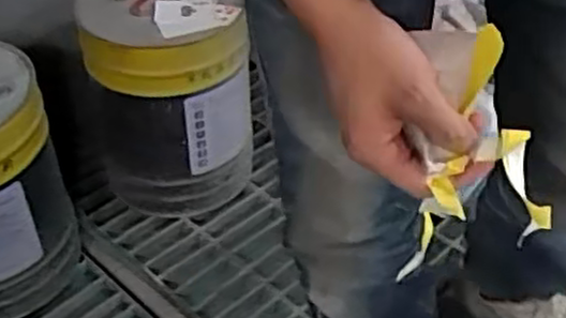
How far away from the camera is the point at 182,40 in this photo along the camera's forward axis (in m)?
1.119

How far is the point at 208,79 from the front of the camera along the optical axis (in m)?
1.127

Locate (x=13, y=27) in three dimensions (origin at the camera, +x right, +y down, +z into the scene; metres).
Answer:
(-0.416, -0.203, 1.205)

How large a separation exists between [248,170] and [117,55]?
324 millimetres

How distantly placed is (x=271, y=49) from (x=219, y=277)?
612 millimetres

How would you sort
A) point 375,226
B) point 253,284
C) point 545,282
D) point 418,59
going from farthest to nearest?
point 253,284
point 545,282
point 375,226
point 418,59

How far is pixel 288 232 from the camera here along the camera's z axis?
758mm

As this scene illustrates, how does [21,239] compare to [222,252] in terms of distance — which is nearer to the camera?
[21,239]

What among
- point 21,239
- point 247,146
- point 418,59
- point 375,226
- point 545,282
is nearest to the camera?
point 418,59

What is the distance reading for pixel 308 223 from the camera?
2.413 feet

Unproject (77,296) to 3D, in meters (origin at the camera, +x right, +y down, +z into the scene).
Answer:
(-0.305, 0.204, 1.173)

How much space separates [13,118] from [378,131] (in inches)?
26.84

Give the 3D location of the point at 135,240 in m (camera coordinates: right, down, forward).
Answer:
(-0.232, 0.128, 1.242)

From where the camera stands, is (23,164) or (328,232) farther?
(23,164)

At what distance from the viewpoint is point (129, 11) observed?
1165 millimetres

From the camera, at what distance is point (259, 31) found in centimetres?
66.9

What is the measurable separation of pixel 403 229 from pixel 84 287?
0.615 metres

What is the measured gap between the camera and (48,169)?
1113mm

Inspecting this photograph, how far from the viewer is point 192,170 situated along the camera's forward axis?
120.8 centimetres

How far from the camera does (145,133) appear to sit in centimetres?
118.0

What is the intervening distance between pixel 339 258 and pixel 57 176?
563 mm

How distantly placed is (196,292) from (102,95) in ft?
1.076
